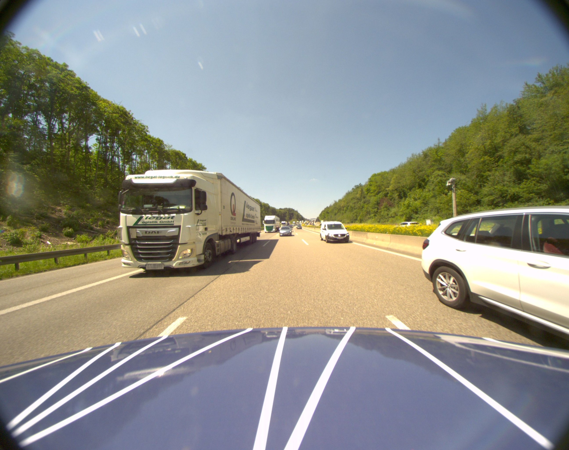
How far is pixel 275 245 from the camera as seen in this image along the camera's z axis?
16.1m

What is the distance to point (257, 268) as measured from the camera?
795 centimetres

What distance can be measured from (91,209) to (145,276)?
110 feet

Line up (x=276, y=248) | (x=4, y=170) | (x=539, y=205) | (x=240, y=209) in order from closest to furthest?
(x=240, y=209)
(x=276, y=248)
(x=4, y=170)
(x=539, y=205)

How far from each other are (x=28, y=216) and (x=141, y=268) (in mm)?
25324

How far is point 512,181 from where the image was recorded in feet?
107

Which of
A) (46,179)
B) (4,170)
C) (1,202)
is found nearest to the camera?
(1,202)

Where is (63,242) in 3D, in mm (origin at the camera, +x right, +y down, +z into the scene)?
(-20225, 1393, 18157)

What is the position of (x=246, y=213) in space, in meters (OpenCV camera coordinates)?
(-2.88, -0.99, 14.70)

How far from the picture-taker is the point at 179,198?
6.59 metres

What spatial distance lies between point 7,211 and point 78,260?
17.2 meters

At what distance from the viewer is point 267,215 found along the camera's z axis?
47.9 m

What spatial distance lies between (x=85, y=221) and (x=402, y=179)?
3305 inches

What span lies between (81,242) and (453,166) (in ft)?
253

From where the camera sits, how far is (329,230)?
17821mm

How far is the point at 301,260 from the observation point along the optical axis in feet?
30.0

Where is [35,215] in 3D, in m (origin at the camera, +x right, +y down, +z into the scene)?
(-26.52, -1.23, 21.18)

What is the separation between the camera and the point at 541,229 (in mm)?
3086

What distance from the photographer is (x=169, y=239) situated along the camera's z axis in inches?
248

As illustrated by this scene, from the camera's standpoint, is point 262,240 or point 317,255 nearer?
point 317,255

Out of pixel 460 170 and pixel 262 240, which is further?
pixel 460 170

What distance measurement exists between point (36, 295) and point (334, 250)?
39.3 feet

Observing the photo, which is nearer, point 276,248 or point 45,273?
point 45,273
